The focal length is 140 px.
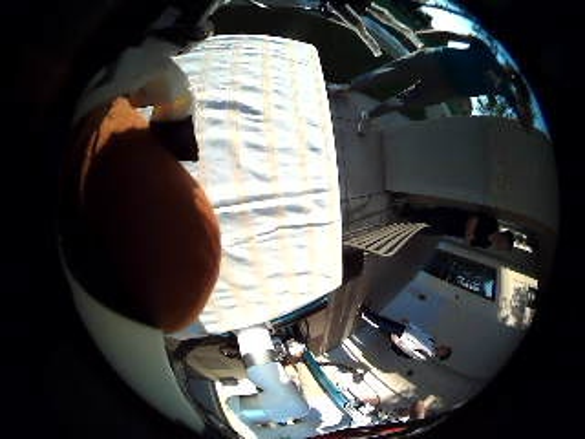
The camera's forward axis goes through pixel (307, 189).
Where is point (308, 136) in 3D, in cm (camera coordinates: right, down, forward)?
(0.6, -14.0, 27.5)

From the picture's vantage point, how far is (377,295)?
2.066 meters

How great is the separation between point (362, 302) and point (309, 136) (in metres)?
2.595

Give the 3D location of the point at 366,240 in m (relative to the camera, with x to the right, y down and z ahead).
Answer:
(0.252, 0.157, 0.526)

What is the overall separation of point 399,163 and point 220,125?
1.755m

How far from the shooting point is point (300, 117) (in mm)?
262

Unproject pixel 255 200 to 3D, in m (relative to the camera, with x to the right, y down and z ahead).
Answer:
(-0.092, -0.003, 0.243)

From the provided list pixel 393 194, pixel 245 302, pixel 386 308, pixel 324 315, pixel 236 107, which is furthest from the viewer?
pixel 386 308

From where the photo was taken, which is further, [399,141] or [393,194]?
[393,194]

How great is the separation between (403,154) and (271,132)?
1.650 metres

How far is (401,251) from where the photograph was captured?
2177 mm

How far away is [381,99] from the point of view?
1451 millimetres

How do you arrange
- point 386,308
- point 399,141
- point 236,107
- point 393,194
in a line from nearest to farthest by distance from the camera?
1. point 236,107
2. point 399,141
3. point 393,194
4. point 386,308

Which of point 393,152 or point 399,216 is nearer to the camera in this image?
point 393,152

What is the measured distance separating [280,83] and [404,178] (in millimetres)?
1639

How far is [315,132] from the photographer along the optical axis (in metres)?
0.282

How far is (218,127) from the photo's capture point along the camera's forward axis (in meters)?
0.196

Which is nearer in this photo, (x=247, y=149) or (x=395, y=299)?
(x=247, y=149)

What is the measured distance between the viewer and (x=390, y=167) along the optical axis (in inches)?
59.18

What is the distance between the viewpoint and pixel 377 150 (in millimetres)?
1480

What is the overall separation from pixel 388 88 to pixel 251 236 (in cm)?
229.5

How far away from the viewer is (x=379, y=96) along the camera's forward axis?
1429mm

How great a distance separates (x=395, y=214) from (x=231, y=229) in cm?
217.4
